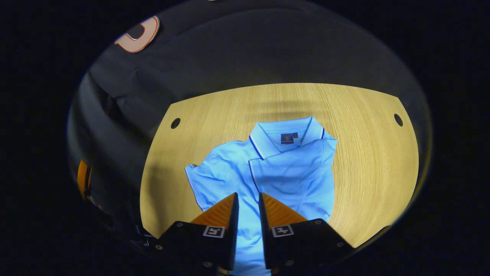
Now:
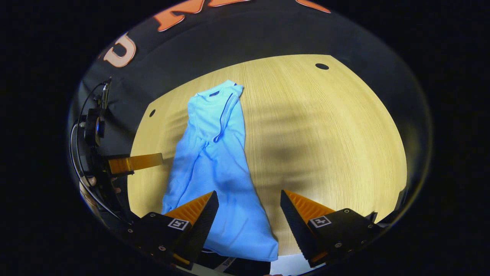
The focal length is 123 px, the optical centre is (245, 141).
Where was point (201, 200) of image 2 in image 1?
on the gripper
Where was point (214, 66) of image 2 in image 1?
[281, 76]
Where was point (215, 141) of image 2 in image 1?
hidden
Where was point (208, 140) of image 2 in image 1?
hidden
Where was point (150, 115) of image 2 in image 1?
[172, 126]
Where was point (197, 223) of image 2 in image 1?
on the gripper
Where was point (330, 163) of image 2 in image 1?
out of view
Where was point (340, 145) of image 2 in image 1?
out of view
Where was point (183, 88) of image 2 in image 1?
[228, 98]
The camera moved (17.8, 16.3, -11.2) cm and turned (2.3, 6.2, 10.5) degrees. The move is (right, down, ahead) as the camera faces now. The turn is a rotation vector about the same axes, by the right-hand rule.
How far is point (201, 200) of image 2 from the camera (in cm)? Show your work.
Match in image 1: it moves with the camera, so can't triangulate
Depth by eye ≈ 11.6 cm
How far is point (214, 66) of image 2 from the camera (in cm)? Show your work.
Match in image 1: (281, 76)
Lens distortion: too large to triangulate
Depth by eye ≈ 46.0 cm
